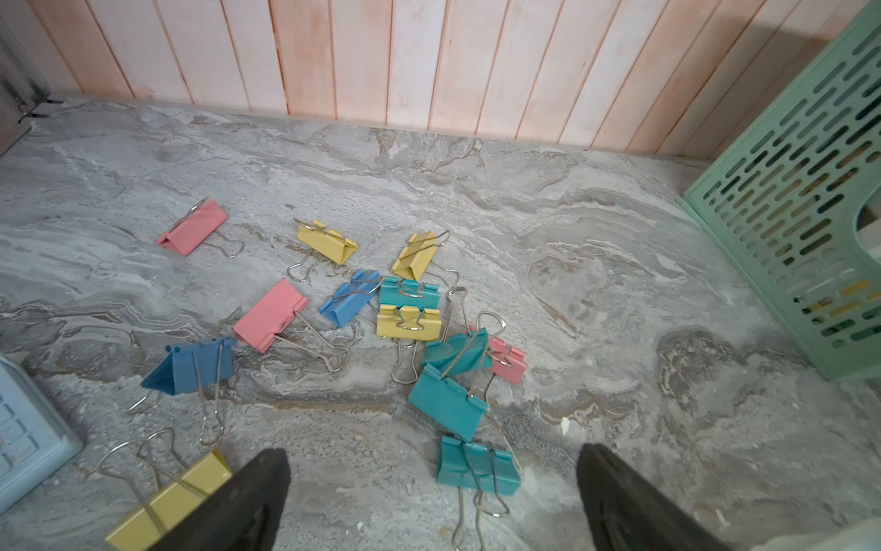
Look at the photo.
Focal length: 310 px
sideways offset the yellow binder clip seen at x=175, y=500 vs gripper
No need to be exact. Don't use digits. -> left by fourteen centimetres
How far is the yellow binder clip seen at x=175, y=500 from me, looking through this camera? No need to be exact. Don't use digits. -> sixteen centimetres
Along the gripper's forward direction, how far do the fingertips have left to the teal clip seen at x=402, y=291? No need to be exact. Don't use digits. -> fifteen centimetres
